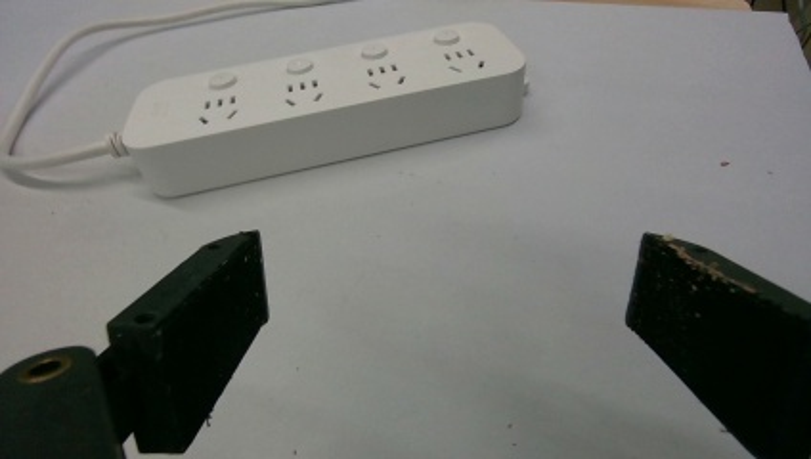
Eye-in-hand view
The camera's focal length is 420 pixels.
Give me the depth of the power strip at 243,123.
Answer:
approx. 19.3 cm
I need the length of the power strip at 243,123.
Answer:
approx. 19.4 cm
